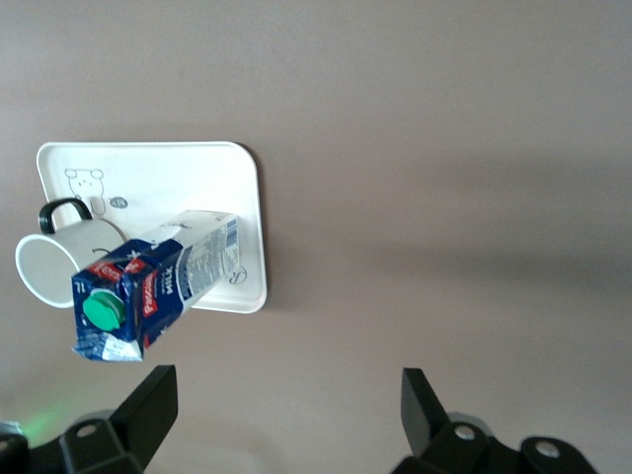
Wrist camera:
**Question:** Roughly how far is the milk located at [149, 290] from the spot at pixel [134, 30] in the actual scene?
a. 23.3 in
b. 11.5 in
c. 5.7 in
d. 2.8 in
**Answer:** b. 11.5 in

**Question:** Say whether the tray located at [197, 168] is located less than 10 in from the camera that shot this.
a. Yes
b. No
**Answer:** b. No

**Question:** Determine whether the milk located at [149, 290] is located at a distance greater than 20 in from the camera.
a. Yes
b. No
**Answer:** b. No

